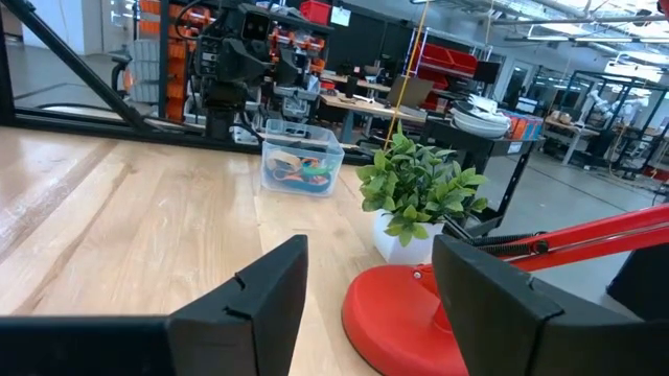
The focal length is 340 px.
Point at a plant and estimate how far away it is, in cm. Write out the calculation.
Pixel: (416, 186)
Edges: (376, 152), (447, 215)
Apparent size = √((447 − 376)² + (215 − 152)²) = 95 px
True size ≈ 10.7 cm
Depth = focal length × true size ÷ apparent size = 340 × 10.7 ÷ 95 = 38.3 cm
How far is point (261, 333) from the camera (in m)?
0.063
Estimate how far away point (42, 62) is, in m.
3.810
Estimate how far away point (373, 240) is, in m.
0.477
